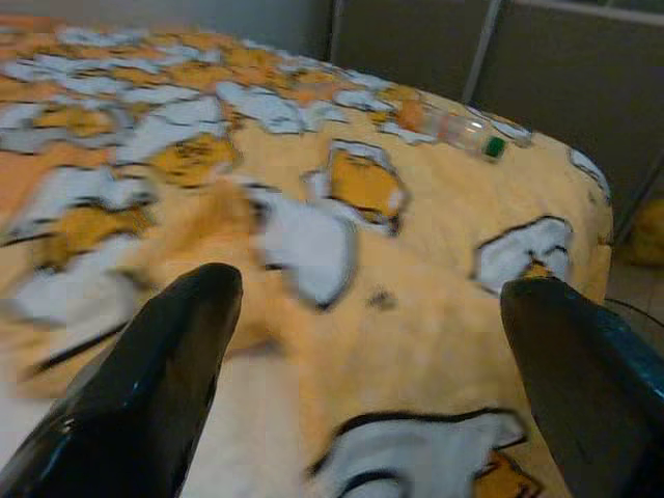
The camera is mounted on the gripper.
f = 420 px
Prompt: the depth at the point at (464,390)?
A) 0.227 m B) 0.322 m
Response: B

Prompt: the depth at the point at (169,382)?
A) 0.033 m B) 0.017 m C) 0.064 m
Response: C

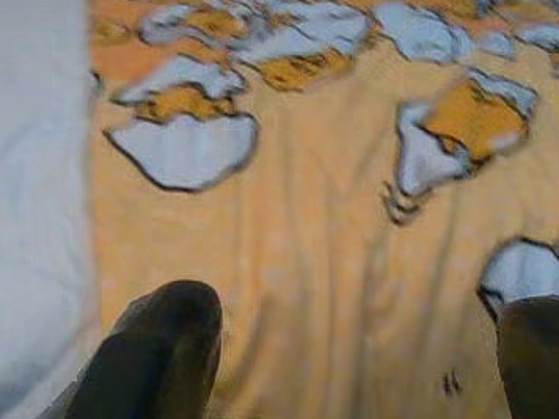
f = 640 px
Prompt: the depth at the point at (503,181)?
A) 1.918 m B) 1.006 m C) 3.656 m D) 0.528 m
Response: D

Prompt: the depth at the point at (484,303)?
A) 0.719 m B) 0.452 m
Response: B

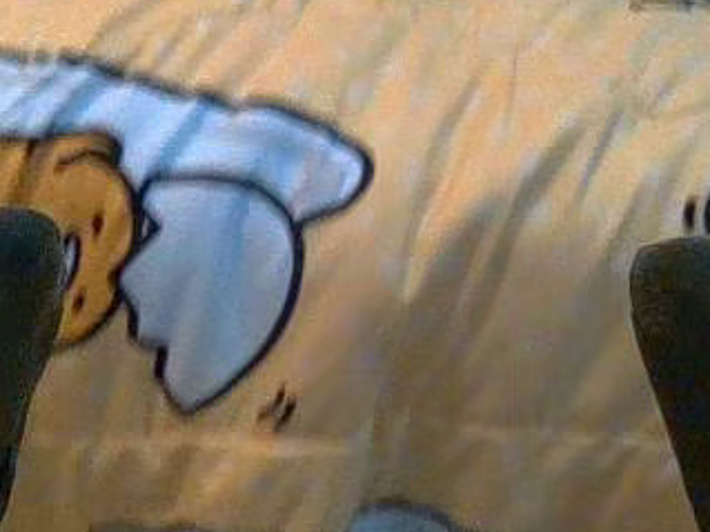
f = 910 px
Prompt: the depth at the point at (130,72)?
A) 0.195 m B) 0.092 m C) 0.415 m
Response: C

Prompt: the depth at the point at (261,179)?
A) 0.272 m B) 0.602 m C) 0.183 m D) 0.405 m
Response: D

